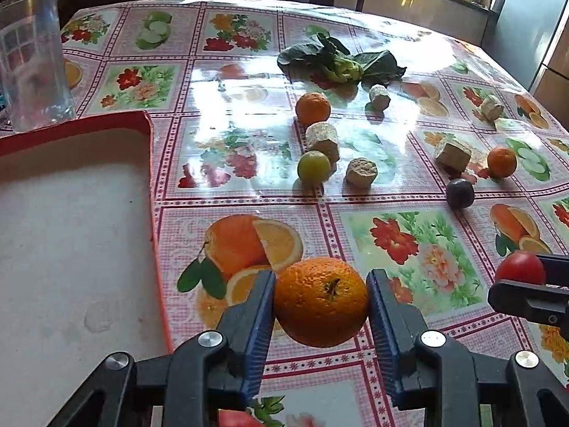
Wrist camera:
<question>Is the green fruit @ (314, 166) too wide for gripper fingers that max out at 10 millimeters? True or false?</question>
<answer>true</answer>
<question>The green fruit @ (314, 166) is the target. Which way does the small red tomato @ (522, 266) have to move in the image to reach it, right or left?</question>
<answer>left</answer>
<question>Versus the green fruit @ (314, 166), is the small red tomato @ (522, 266) closer or farther in camera depth?</question>
<answer>closer</answer>
<question>Quick one: is the small red tomato @ (522, 266) farther from the lens than the dark fruit @ (458, 189), or closer?</question>
<answer>closer</answer>
<question>Which way, left or right, should the dark fruit @ (458, 189) be dragged across the image to reach the green fruit @ (314, 166)?</question>
<answer>left</answer>
<question>Toward the green fruit @ (314, 166), does the small red tomato @ (522, 266) need to move up or down in the image?</question>
<answer>up</answer>
